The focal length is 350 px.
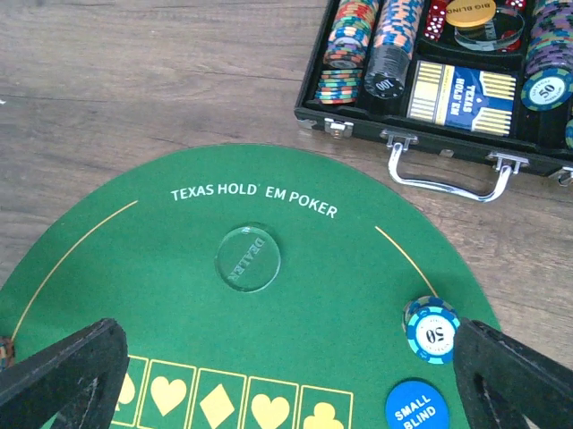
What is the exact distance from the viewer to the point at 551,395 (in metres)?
0.060

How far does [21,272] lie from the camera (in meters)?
0.346

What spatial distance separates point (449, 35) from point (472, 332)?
36.7cm

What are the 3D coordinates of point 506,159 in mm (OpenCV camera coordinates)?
(192, -48, 301)

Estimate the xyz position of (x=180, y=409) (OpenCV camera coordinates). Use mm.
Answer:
(-90, 168, 298)

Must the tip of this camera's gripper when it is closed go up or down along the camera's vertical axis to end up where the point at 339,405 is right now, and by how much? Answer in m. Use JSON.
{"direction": "down", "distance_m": 0.124}

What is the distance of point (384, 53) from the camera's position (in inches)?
12.76

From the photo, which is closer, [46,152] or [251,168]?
[251,168]

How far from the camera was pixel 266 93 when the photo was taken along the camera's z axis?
1.233 ft

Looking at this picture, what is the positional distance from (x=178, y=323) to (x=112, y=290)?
2.94 inches

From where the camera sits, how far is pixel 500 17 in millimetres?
347

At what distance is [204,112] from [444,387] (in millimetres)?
346

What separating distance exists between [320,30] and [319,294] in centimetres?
26.3

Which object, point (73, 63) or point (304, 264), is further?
point (73, 63)

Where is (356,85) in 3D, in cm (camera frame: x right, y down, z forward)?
(6.8, -12.3, 33.1)

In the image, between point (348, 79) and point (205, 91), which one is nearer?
point (348, 79)

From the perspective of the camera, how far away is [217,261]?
0.328 meters

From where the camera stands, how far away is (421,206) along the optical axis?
12.85 inches

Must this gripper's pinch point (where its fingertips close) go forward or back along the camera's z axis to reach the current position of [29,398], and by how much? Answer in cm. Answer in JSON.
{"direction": "back", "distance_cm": 3.5}

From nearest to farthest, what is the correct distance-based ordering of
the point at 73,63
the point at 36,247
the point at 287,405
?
the point at 287,405 < the point at 36,247 < the point at 73,63

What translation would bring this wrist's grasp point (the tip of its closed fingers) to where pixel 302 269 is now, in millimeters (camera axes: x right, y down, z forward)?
(14, 16, 225)

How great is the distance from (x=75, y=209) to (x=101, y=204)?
2.9 centimetres

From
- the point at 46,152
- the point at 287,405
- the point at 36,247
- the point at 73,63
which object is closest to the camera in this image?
the point at 287,405

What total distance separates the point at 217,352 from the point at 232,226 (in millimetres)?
115

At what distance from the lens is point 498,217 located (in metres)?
0.315

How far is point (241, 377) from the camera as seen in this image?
30.0 cm

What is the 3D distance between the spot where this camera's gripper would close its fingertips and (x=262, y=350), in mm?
226
